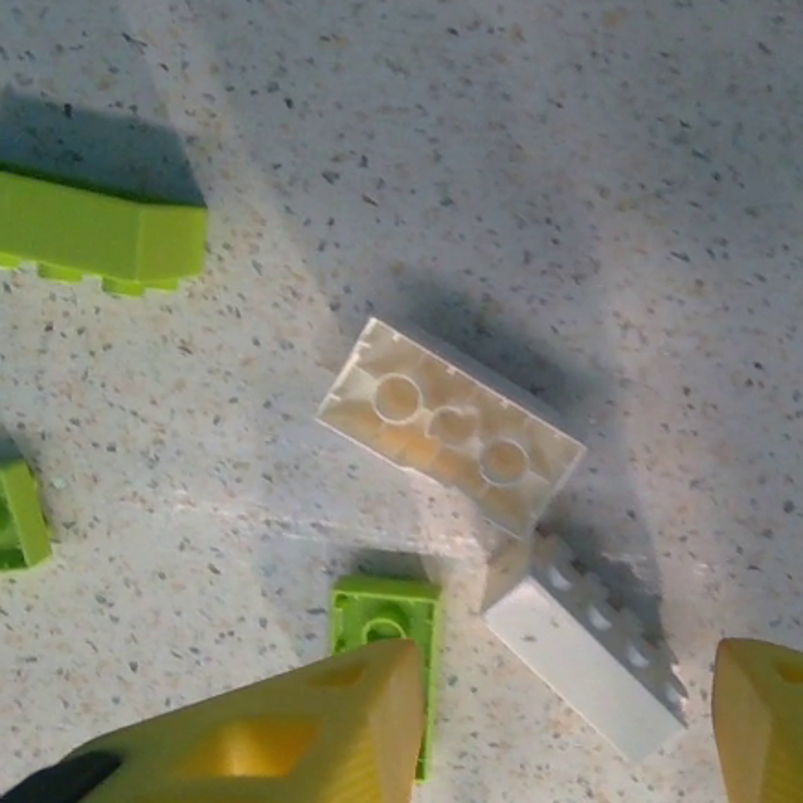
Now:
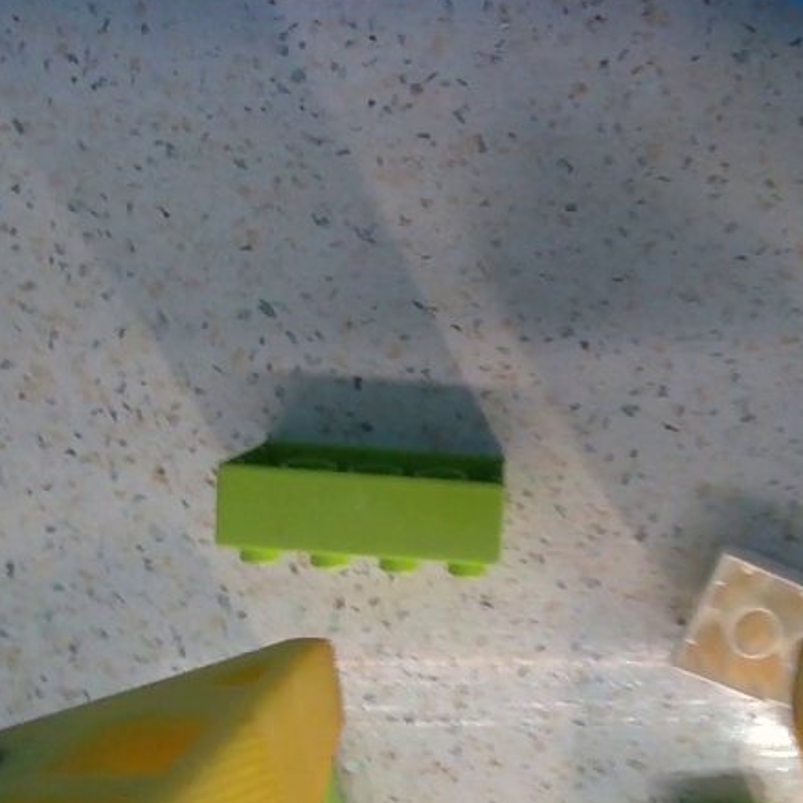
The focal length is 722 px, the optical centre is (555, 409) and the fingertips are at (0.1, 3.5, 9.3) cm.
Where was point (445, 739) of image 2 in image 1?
[143, 472]
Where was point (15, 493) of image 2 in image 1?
out of view
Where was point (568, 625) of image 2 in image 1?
[261, 383]
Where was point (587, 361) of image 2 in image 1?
[290, 119]
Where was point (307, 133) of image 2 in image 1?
out of view
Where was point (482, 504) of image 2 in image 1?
[127, 221]
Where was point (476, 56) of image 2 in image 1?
out of view
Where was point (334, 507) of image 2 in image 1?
out of view
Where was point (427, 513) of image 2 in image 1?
[69, 222]
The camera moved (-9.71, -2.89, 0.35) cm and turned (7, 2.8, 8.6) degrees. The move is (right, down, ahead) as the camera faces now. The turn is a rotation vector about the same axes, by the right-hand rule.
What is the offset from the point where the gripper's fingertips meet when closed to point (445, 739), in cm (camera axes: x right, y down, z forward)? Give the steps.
Same point in image 1: (143, 472)
Lens distortion: small
With the camera's turn undone = (143, 472) rotated by (-7, -2.8, -8.6) degrees = (106, 633)
Shift in x = 106 - 445 = -339 px
Pixels from centre = 106 - 555 = -449 px
Depth = (focal length × move right - pixels from centre × move ahead) / shift = (722 × (-9.71) - (-449) × 0.35) / (-339) = (-7010.62 - (-157.15)) / (-339) = -6853.47 / (-339) = 20.2 cm
Right of the camera = (x - centre x) × depth / focal length = (445 - 555) × 20.2 / 722 = -3.1 cm
Down from the camera = (y - centre y) × depth / focal length = (739 - 409) × 20.2 / 722 = 9.2 cm
From the fingertips = (right, down, depth) - fingertips = (-3.1, 9.2, 20.2) - (0.1, 3.5, 9.3) = (-3.2, 5.7, 10.9) cm
Between the fingers? no
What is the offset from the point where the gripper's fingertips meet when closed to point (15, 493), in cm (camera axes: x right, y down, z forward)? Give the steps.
Same point in image 1: out of view, so can't triangulate
Estimated depth ≈ 18.5 cm
Right of the camera ≈ -14.0 cm
Down from the camera ≈ 2.2 cm
From the fingertips = (right, down, depth) - fingertips = (-14.0, 2.2, 18.5) - (0.1, 3.5, 9.3) = (-14.1, -1.3, 9.2) cm
Between the fingers? no
